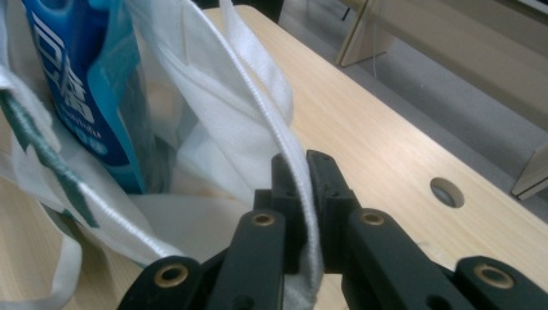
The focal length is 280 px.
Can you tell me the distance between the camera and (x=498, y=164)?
1496mm

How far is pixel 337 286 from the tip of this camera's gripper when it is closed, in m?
0.204

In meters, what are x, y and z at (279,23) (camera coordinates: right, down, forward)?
(0.045, -0.930, 1.987)

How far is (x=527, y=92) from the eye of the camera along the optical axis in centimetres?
118.0

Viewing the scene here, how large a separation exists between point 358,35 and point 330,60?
0.737ft

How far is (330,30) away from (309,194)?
7.434 ft

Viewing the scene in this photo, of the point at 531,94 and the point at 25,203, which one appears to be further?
the point at 531,94

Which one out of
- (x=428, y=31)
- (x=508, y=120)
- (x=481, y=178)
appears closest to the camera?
(x=481, y=178)

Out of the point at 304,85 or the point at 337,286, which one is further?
the point at 304,85

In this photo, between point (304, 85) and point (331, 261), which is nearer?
point (331, 261)

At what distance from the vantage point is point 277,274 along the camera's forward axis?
5.3cm

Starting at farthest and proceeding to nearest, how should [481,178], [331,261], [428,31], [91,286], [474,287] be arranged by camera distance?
[428,31]
[481,178]
[91,286]
[331,261]
[474,287]

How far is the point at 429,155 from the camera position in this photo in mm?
423

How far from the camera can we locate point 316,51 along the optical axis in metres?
1.847

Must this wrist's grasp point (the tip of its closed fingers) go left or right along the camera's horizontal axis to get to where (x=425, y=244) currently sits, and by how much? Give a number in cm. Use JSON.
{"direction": "right", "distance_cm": 16.6}

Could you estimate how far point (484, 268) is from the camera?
5.6 cm

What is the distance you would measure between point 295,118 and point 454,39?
1.294 meters

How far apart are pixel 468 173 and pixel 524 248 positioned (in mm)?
114

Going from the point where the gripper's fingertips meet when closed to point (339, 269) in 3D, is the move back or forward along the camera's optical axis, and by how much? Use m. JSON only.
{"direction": "back", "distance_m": 0.033}

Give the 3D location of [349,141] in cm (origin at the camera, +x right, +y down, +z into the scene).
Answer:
(10.9, -1.9, 40.3)

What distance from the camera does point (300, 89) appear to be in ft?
1.496

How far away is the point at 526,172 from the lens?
1449 millimetres

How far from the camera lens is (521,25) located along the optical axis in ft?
3.641

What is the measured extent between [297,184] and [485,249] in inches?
14.40

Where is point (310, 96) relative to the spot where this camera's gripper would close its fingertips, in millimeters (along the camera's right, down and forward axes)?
(51, -101, 339)

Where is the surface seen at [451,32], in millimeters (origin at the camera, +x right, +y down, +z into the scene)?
(827, -566, 1292)

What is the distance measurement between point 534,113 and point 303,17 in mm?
1569
